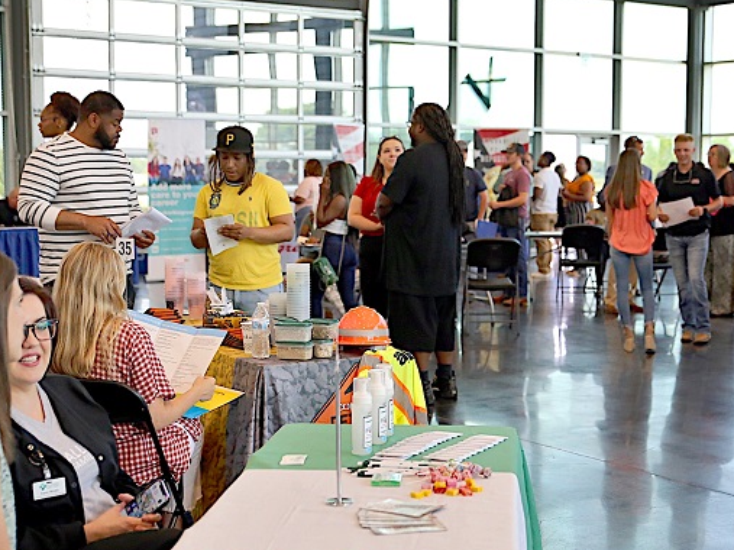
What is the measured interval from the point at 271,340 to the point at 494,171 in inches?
394

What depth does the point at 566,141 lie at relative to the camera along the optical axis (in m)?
18.0

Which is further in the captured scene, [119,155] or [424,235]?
[424,235]

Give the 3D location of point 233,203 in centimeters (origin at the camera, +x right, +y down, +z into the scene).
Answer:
(-55, -30, 494)

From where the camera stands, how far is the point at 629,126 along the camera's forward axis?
18656 mm

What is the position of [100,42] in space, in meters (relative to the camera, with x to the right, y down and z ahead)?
(-2.93, -2.56, 13.21)

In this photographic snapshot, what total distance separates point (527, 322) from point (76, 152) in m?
6.01

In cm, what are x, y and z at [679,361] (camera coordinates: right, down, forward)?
(213, 59, 786)

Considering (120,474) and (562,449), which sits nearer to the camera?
(120,474)

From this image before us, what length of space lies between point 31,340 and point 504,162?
1089 centimetres

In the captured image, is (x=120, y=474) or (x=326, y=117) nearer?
(x=120, y=474)

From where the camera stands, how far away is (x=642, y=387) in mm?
6934

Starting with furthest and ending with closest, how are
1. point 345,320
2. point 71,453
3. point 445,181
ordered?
point 445,181
point 345,320
point 71,453

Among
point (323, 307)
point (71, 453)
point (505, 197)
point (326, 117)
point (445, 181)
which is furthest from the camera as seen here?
point (326, 117)

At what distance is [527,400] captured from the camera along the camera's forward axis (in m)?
6.56

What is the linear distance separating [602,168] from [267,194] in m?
14.3

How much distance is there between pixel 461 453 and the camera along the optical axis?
2486mm

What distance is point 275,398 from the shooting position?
3870 millimetres

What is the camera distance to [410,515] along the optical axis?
6.71 ft

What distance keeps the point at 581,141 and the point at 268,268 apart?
542 inches

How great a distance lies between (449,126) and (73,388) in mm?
3316

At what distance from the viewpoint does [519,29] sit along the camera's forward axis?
17.5m

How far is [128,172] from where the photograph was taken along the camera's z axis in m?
4.74
